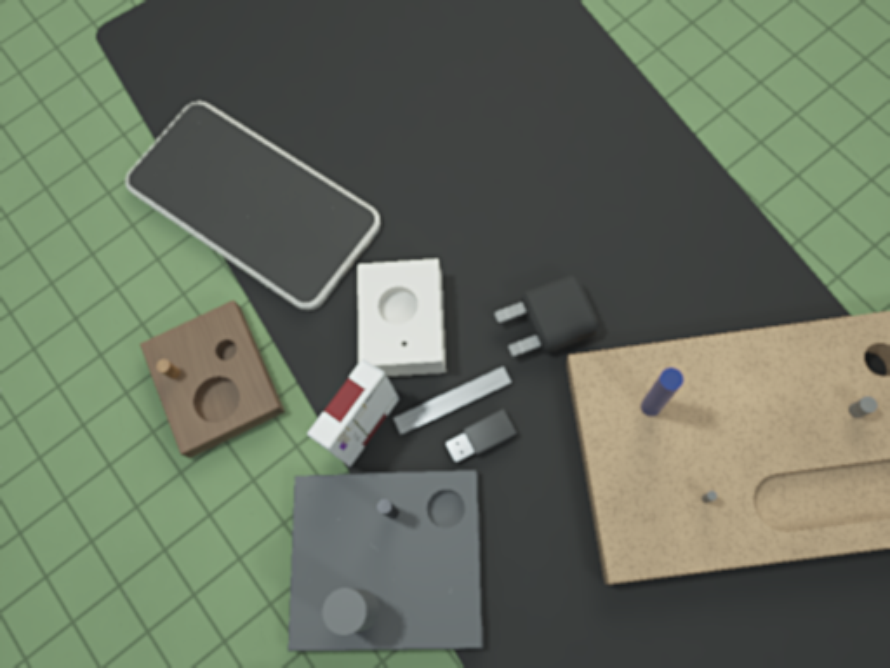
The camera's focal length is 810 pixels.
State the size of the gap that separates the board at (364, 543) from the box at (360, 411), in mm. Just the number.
6
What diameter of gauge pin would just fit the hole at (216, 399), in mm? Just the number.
28
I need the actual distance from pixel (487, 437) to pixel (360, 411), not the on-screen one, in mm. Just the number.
79
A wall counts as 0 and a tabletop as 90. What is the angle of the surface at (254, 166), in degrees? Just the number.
90
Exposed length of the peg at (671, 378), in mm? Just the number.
61
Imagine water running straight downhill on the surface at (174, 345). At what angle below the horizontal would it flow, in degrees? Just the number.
0
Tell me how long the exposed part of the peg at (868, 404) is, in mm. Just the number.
16
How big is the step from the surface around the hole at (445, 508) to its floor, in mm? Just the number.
7
